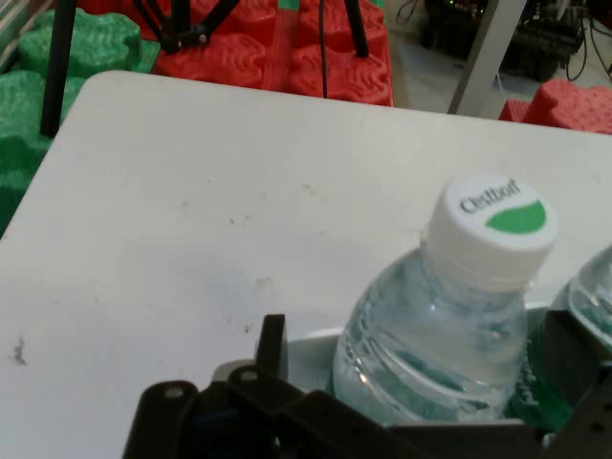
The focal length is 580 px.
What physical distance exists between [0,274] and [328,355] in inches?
8.37

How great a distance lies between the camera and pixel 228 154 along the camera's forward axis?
456 mm

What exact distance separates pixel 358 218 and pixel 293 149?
88mm

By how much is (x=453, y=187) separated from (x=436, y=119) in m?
0.392

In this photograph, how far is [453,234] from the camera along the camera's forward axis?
152 millimetres

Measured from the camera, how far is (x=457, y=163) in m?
0.490

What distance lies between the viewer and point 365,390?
188mm

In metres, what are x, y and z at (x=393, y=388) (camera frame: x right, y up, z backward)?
(0.027, -0.049, -0.179)

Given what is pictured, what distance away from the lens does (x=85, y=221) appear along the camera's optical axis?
386 mm

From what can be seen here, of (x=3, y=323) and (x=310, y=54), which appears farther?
(x=310, y=54)

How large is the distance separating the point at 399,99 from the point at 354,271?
1.261m

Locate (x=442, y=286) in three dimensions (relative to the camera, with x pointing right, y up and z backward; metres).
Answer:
(0.038, -0.016, -0.163)

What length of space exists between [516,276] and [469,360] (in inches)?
1.25

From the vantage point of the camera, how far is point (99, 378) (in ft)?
1.013

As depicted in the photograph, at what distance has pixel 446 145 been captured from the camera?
0.506 meters

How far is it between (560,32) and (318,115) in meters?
1.481

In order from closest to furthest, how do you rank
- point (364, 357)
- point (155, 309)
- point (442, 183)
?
point (364, 357) < point (155, 309) < point (442, 183)

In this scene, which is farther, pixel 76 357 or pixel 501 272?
pixel 76 357

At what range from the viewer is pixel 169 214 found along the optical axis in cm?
40.1

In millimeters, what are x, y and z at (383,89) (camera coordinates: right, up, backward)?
(89, 161, -665)

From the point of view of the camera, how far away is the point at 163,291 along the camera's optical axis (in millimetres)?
354

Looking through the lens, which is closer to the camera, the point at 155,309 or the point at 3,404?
the point at 3,404

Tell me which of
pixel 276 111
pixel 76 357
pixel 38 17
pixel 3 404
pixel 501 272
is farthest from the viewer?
pixel 38 17
